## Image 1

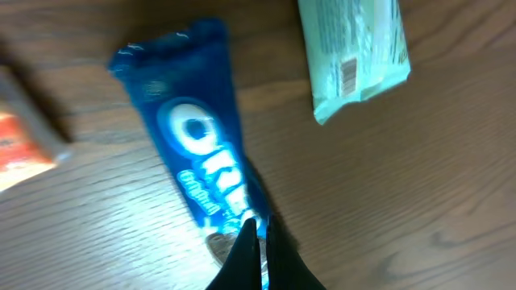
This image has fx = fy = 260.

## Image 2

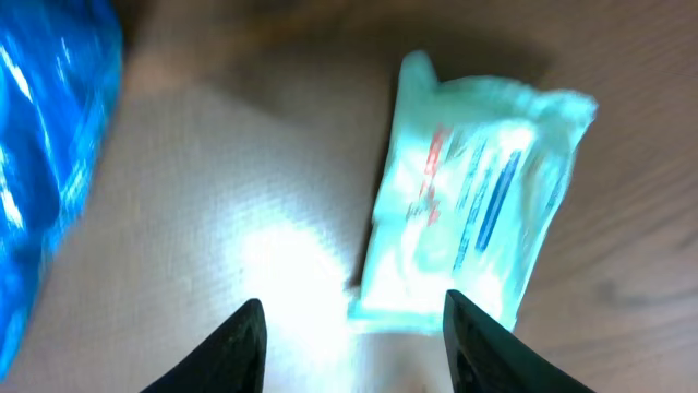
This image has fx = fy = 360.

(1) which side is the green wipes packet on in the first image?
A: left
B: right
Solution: B
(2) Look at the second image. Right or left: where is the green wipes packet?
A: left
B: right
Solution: B
